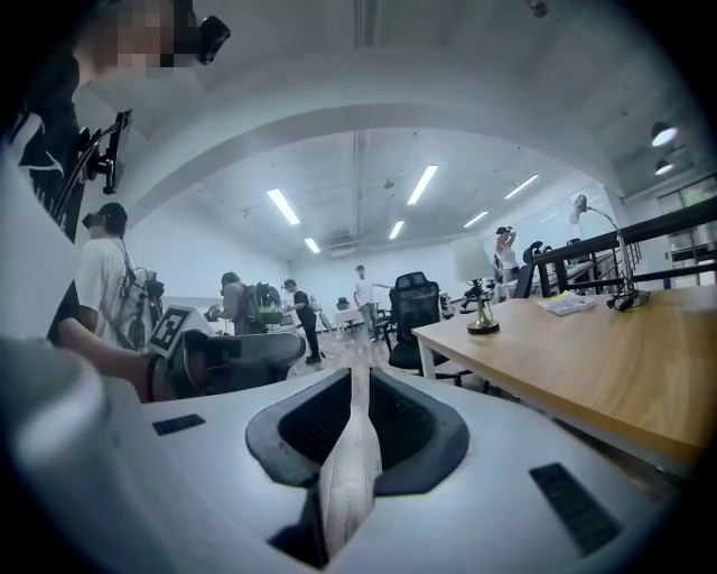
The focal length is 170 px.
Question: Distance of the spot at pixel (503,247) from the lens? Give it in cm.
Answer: 214.0 cm

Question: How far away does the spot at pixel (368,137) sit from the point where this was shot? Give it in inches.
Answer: 88.4 in

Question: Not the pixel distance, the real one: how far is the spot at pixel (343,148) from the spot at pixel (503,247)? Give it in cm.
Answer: 306.2 cm

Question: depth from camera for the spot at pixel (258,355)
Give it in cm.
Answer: 15.1 cm

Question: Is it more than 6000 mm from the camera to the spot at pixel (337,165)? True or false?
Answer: false

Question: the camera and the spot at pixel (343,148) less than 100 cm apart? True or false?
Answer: false

